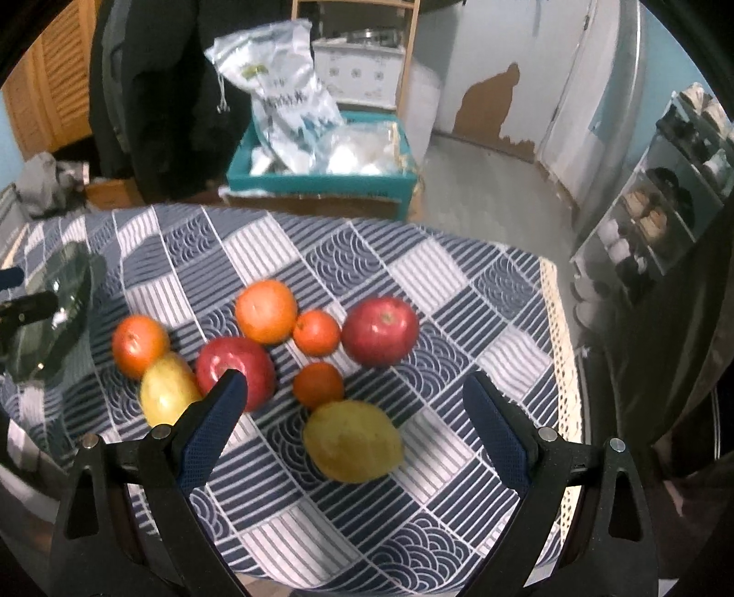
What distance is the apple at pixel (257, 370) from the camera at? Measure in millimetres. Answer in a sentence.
The estimated depth of the apple at pixel (257, 370) from the camera is 217 mm.

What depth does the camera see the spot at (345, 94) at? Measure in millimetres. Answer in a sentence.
From where the picture was taken, the spot at (345, 94) is about 574 mm away.

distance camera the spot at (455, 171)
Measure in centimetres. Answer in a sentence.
Looking through the camera, the spot at (455, 171) is about 117.2 cm away.

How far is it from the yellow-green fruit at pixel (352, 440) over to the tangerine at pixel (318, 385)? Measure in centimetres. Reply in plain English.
Straight-line distance, the yellow-green fruit at pixel (352, 440) to the tangerine at pixel (318, 385): 6.0 cm.

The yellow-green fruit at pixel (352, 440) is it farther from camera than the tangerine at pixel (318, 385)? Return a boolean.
false

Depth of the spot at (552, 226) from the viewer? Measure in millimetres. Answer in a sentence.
Measured from the camera, the spot at (552, 226) is 1042 mm away.

